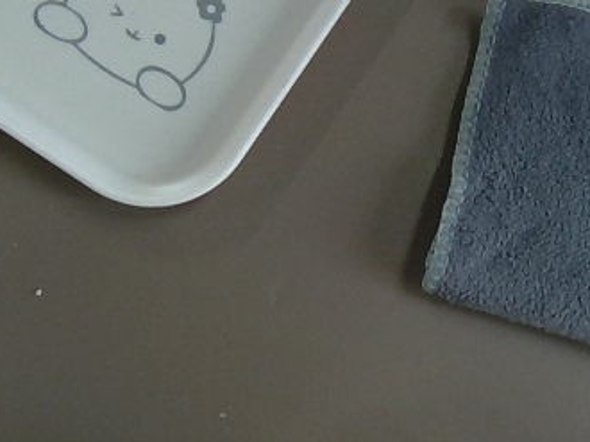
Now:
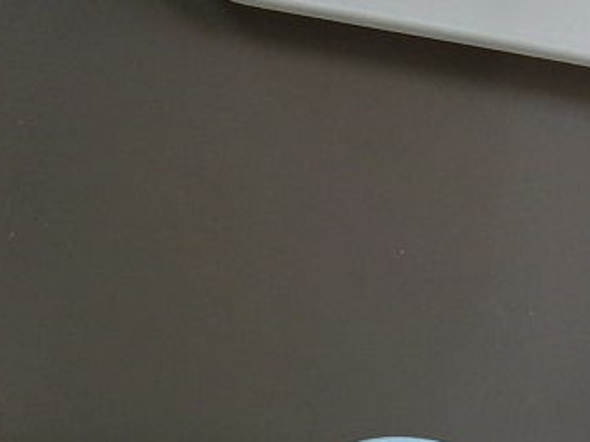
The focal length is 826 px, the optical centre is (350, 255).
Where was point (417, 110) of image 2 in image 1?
out of view
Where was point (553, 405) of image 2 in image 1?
out of view
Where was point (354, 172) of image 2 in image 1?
out of view
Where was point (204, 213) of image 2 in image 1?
out of view
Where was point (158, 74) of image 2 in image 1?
out of view
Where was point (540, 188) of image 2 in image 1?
out of view
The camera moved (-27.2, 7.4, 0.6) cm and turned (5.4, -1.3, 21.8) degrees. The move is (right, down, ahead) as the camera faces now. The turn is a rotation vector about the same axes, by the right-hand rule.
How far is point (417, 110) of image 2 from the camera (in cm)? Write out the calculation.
Same point in image 1: out of view, so can't triangulate
Depth ≈ 28.2 cm
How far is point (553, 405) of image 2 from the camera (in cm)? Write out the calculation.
Same point in image 1: out of view, so can't triangulate
Depth ≈ 26.3 cm
